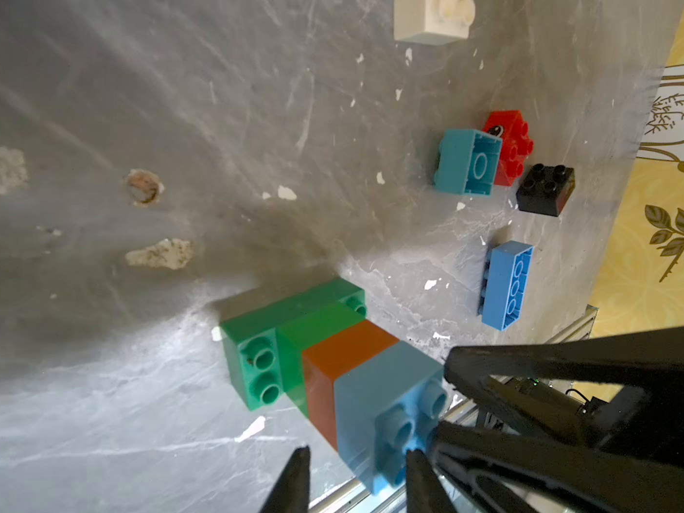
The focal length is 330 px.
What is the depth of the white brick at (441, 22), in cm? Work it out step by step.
Physical span ≈ 3.5 cm
Edge pixels: (394, 22), (472, 22)
Span in pixels = 472 − 394 = 78 px
Depth = focal length × physical span ÷ span in pixels = 330 × 3.5 ÷ 78 = 14.8 cm
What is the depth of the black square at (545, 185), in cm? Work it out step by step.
Physical span ≈ 3.8 cm
Edge pixels: (541, 214), (549, 166)
Span in pixels = √((549 − 541)² + (214 − 166)²) = 49 px
Depth = focal length × physical span ÷ span in pixels = 330 × 3.8 ÷ 49 = 25.6 cm
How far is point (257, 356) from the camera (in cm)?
12.5
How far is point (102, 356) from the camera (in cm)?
11.0
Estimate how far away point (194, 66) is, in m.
0.103
